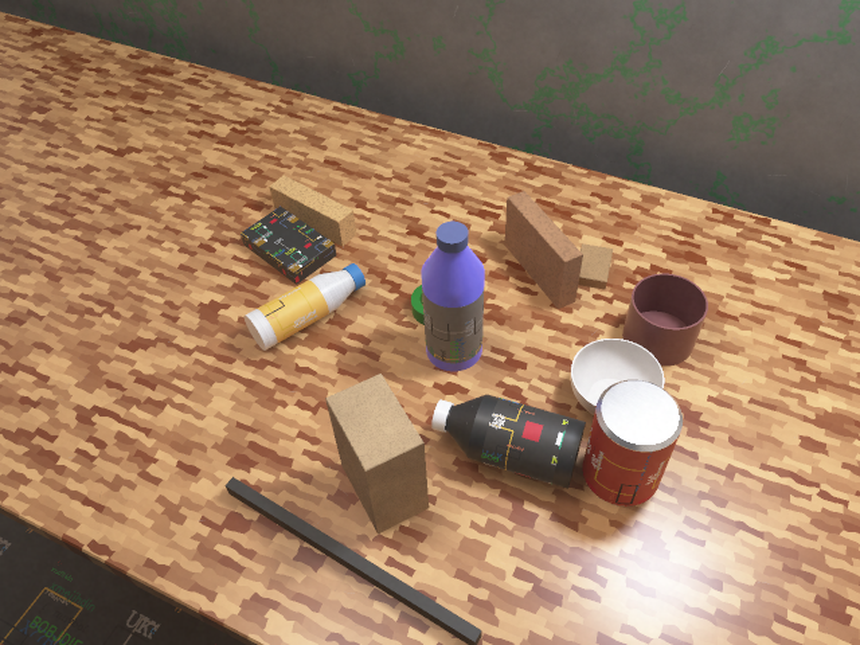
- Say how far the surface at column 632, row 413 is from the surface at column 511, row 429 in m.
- 0.11m
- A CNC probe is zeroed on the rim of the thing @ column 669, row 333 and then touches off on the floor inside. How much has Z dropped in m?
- 0.06m
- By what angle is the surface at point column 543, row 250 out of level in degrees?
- 89 deg
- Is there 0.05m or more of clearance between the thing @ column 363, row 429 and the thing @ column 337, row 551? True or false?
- false
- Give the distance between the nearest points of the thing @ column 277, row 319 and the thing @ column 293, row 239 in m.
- 0.03m
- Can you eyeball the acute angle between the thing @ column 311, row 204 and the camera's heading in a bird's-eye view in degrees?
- 51 deg
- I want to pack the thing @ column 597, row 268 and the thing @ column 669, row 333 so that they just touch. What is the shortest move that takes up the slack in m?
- 0.05m
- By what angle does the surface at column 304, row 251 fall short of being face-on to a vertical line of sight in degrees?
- 0 deg
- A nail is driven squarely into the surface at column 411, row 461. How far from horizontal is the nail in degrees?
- 0 deg
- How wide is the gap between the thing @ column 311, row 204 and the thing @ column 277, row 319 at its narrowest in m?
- 0.06m
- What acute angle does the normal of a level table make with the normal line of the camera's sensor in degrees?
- 40 deg
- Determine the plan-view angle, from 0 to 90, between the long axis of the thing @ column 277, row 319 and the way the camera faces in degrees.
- 55 deg
